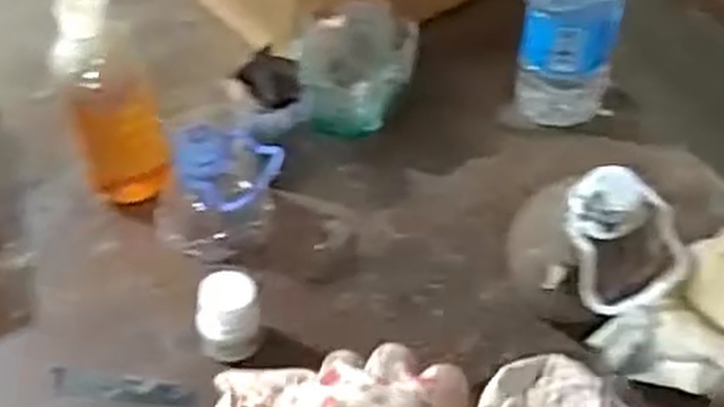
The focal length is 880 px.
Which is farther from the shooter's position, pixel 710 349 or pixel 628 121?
pixel 628 121

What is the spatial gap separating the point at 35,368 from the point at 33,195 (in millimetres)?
159

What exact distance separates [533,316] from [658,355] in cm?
8.8

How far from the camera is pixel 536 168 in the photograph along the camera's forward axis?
68.5 centimetres

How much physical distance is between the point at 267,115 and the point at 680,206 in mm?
304

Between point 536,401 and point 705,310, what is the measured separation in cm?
14.9

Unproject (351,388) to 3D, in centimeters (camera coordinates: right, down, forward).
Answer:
(-0.5, 8.4, 39.6)

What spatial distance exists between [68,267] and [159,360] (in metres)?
0.109

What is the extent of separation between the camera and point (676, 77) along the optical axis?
106.9cm

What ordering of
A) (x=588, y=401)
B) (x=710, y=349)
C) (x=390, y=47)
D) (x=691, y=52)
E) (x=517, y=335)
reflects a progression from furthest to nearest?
(x=691, y=52) → (x=390, y=47) → (x=517, y=335) → (x=710, y=349) → (x=588, y=401)

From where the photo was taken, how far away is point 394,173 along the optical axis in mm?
698

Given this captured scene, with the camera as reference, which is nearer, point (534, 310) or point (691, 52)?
point (534, 310)

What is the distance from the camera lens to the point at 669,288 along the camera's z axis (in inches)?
21.31

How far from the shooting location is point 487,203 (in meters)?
0.666

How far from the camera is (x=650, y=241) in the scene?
566 mm

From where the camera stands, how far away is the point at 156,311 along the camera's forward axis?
23.99 inches

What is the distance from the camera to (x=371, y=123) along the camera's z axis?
27.52 inches

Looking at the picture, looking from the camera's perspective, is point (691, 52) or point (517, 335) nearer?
point (517, 335)

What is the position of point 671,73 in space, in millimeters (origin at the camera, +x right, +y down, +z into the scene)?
(352, -149, 1073)

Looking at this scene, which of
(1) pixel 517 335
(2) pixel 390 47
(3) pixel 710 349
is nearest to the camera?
(3) pixel 710 349

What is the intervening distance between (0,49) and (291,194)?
15.96 inches

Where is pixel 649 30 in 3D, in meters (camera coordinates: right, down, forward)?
(0.332, -0.201, 1.087)

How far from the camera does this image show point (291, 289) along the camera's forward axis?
61.6 cm
